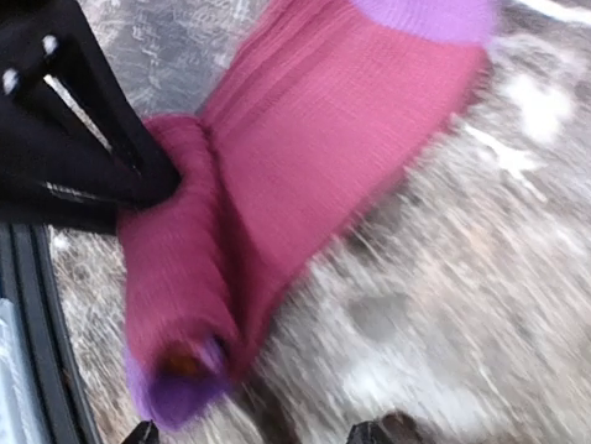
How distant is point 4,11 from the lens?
0.080 meters

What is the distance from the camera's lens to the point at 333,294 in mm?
112

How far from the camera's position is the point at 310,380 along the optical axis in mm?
109

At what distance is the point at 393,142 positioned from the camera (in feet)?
0.355

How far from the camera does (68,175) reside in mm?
100

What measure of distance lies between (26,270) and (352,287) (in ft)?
0.667

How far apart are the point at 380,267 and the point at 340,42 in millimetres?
67

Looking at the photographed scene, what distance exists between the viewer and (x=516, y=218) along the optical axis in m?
0.091

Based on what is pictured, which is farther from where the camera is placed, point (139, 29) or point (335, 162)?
point (139, 29)

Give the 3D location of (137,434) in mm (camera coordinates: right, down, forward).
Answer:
(-34, 47, 80)

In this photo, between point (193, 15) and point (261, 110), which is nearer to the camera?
point (261, 110)

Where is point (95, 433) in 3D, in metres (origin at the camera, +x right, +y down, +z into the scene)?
(-0.084, 0.091, 0.152)

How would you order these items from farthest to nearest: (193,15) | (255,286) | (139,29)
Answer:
(139,29) → (193,15) → (255,286)

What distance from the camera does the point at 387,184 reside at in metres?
0.110

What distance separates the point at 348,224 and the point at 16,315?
8.35 inches

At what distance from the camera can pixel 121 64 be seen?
20.3cm

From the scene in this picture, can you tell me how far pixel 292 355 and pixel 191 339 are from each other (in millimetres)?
33

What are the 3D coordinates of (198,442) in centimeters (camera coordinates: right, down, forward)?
(-3.1, 7.2, 12.3)

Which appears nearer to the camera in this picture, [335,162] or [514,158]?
[514,158]

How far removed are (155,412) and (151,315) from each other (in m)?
0.025

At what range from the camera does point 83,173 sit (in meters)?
0.102

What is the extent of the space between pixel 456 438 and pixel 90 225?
124mm

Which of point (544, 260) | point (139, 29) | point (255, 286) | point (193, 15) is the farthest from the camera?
point (139, 29)
